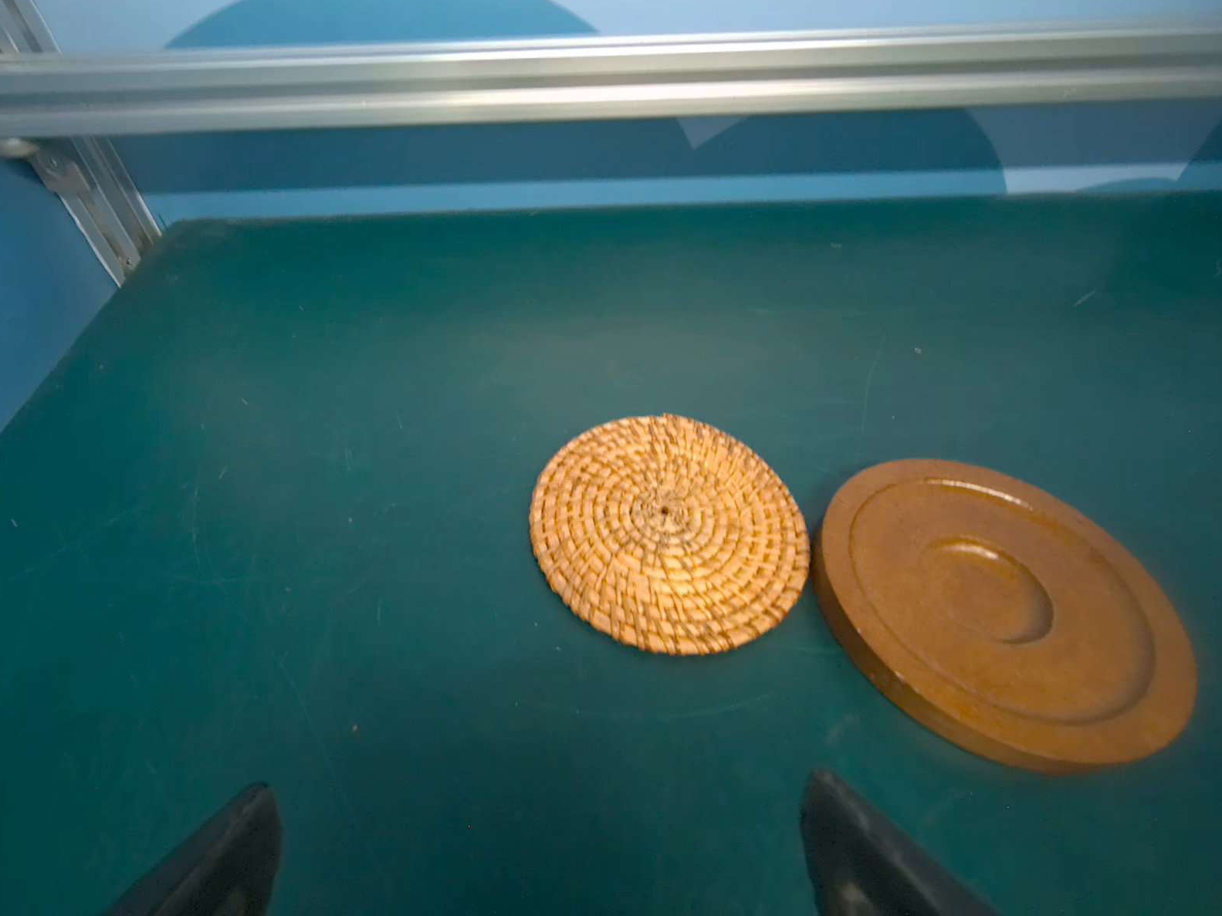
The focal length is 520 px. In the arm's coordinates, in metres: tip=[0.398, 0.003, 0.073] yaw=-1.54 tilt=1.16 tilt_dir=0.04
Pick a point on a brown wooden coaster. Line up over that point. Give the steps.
Brown wooden coaster: pixel (990, 609)
Going straight down, the gripper lands at: (535, 850)
Error right in the image ~ 0.155 m
Error up in the image ~ 0.062 m
Image right, in the arm's axes = (cos(yaw), sin(yaw)) = (cos(-1.54), sin(-1.54)) = (0.031, -1.000)
Image up, in the arm's axes = (-sin(yaw), cos(yaw)) = (1.000, 0.031)
Move = error right * image right + error up * image up = 0.155 * (0.031, -1.000) + 0.062 * (1.000, 0.031) = (0.067, -0.153) m
Goal = tip + move = (0.398, 0.003) + (0.067, -0.153) = (0.465, -0.150) m
Length of the move = sqrt(0.067**2 + (-0.153)**2) = 0.167 m
Lined up before moving (within 0.02 m)? 0.167 >= 0.02, so no
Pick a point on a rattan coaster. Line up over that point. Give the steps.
Rattan coaster: pixel (666, 522)
Going straight down, the gripper lands at: (535, 850)
Error right in the image ~ 0.052 m
Error up in the image ~ 0.099 m
Image right, in the arm's axes = (cos(yaw), sin(yaw)) = (cos(-1.54), sin(-1.54)) = (0.031, -1.000)
Image up, in the arm's axes = (-sin(yaw), cos(yaw)) = (1.000, 0.031)
Move = error right * image right + error up * image up = 0.052 * (0.031, -1.000) + 0.099 * (1.000, 0.031) = (0.101, -0.049) m
Goal = tip + move = (0.398, 0.003) + (0.101, -0.049) = (0.499, -0.046) m
Length of the move = sqrt(0.101**2 + (-0.049)**2) = 0.112 m
Lined up before moving (within 0.02 m)? 0.112 >= 0.02, so no
